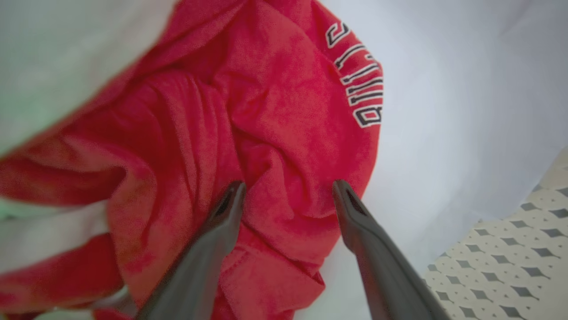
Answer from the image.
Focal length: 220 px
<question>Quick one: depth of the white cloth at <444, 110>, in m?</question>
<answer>0.136m.</answer>
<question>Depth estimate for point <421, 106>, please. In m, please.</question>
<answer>0.136m.</answer>
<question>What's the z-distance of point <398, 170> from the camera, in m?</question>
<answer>0.140m.</answer>
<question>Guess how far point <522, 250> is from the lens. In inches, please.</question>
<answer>4.3in.</answer>
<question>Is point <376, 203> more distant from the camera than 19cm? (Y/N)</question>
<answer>N.</answer>
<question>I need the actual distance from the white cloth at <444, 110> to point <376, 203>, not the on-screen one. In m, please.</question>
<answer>0.073m.</answer>
